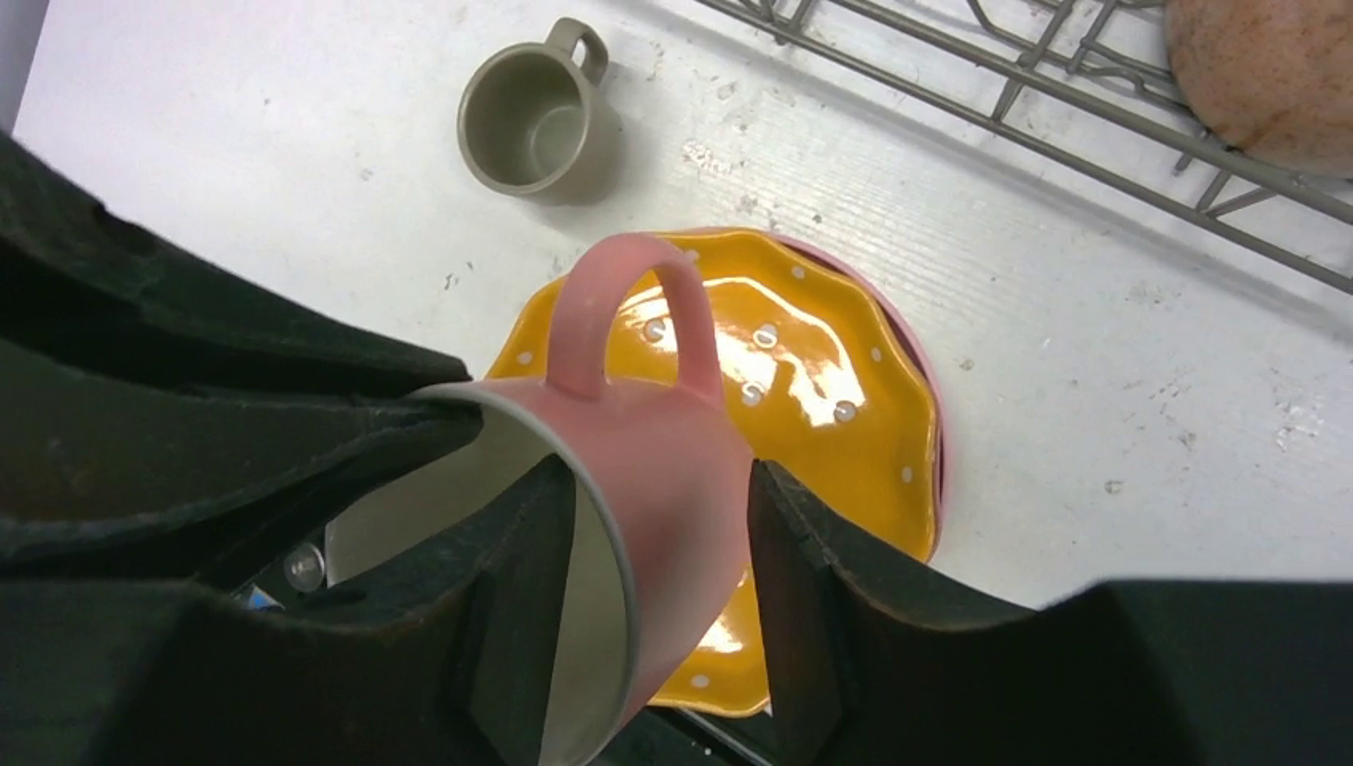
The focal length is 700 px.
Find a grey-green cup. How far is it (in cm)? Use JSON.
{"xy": [538, 126], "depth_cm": 35.1}
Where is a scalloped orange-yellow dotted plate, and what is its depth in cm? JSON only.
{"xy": [833, 414], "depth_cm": 28.0}
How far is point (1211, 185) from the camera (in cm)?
27.3
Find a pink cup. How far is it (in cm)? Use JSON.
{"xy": [650, 446], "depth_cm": 14.5}
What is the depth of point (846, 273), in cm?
28.2
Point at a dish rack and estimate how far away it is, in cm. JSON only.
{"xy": [1092, 75], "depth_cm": 28.6}
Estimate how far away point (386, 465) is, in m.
0.138
